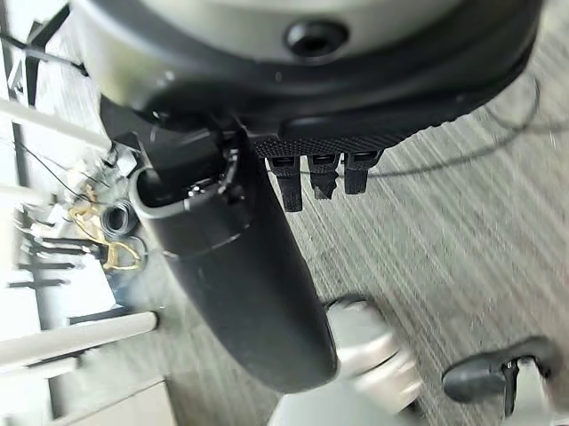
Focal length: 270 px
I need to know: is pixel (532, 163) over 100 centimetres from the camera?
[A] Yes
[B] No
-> B
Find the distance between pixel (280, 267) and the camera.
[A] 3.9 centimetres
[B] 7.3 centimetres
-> B
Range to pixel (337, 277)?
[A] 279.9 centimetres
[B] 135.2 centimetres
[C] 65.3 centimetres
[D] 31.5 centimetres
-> C
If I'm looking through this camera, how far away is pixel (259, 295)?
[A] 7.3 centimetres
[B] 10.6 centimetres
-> A
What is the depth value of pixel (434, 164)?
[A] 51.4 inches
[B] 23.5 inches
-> B
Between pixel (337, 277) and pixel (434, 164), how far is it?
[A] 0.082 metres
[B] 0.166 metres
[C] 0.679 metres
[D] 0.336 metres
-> D
